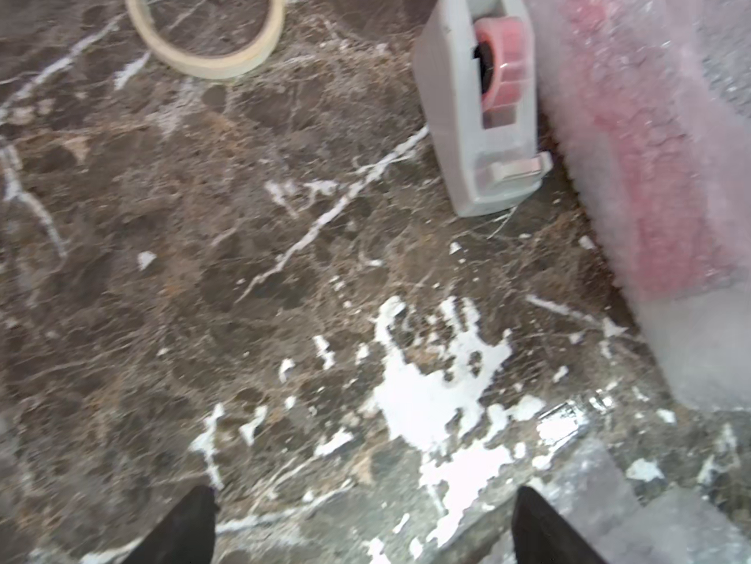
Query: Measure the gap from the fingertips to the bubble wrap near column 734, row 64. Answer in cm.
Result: That's about 41.2 cm.
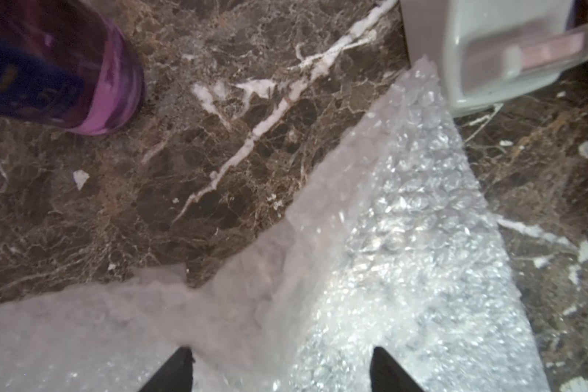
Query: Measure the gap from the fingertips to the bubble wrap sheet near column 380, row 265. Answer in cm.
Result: That's about 8.5 cm.
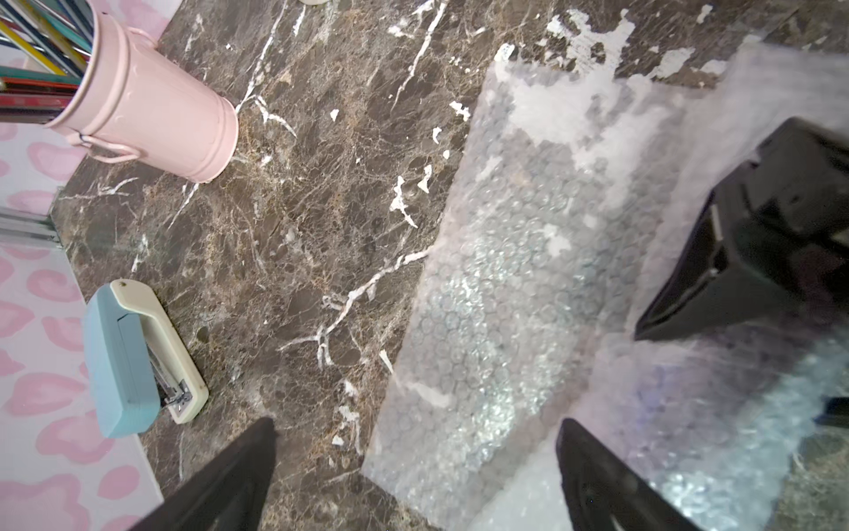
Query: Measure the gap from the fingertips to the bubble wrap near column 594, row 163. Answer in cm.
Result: That's about 19.3 cm.
